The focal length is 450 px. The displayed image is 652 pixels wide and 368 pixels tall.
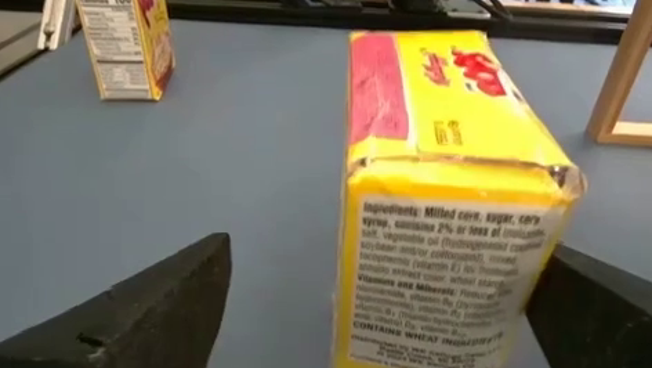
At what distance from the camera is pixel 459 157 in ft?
0.256

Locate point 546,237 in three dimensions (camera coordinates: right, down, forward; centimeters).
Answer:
(4.0, 1.0, 8.0)

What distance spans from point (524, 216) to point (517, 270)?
0.52 inches

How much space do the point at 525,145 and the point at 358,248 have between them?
36mm

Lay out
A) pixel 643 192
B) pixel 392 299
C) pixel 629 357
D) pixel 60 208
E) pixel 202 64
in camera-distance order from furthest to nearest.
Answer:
pixel 202 64
pixel 643 192
pixel 60 208
pixel 392 299
pixel 629 357

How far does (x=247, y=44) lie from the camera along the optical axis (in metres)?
0.468

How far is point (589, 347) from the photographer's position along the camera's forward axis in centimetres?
7.9

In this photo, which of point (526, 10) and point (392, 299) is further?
point (526, 10)

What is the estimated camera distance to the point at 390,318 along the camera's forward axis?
3.80 inches

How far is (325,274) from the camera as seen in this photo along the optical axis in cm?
22.1

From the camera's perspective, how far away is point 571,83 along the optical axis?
0.419m

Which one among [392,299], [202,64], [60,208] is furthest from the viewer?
[202,64]

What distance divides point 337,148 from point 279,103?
8.0 cm

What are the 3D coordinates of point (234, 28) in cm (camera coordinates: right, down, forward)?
(-10.5, -17.8, 51.0)

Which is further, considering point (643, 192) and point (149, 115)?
point (149, 115)

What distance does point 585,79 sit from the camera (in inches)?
16.88

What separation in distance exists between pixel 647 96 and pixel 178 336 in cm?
47.0

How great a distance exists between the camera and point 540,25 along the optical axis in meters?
0.510

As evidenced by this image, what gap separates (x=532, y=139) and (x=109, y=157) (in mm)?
281

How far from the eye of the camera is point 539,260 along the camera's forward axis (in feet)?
0.276

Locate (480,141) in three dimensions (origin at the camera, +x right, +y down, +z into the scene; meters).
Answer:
(0.028, -0.008, 0.081)

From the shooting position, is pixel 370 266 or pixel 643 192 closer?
pixel 370 266
